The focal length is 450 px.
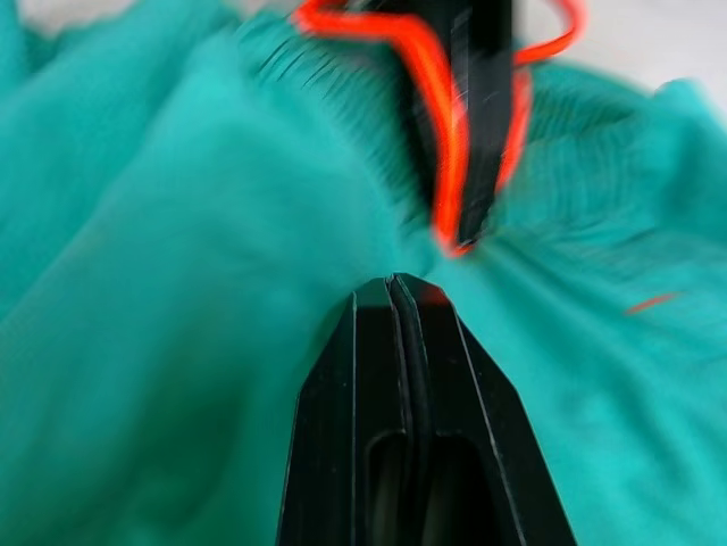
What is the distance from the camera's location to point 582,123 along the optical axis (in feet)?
0.447

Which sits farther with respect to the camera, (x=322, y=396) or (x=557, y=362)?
(x=557, y=362)

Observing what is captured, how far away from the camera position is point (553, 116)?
0.135 metres

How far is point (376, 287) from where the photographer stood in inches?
3.29

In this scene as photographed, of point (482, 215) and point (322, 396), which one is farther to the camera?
point (482, 215)

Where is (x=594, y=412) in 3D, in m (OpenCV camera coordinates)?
(0.054, 0.034, 0.104)

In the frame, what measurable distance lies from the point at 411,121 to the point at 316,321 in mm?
58

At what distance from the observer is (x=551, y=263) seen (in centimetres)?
12.0

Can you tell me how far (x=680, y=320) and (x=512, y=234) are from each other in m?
0.049

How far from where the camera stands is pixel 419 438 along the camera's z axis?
0.058m

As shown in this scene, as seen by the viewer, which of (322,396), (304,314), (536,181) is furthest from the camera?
(536,181)

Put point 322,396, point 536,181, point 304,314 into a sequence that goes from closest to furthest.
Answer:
1. point 322,396
2. point 304,314
3. point 536,181

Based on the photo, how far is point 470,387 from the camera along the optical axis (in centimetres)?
6.2

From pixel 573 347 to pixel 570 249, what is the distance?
0.096 feet

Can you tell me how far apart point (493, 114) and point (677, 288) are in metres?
0.070

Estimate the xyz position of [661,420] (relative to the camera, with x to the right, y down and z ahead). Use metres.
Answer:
(0.070, 0.036, 0.104)

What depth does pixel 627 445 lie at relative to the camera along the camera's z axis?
4.00 inches

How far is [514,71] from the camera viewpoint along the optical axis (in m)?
0.110

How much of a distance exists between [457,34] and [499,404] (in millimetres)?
87

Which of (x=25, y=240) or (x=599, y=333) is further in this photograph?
(x=599, y=333)

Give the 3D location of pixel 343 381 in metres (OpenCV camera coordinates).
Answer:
(-0.003, 0.016, 0.064)

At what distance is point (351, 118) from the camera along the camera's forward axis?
0.109 m
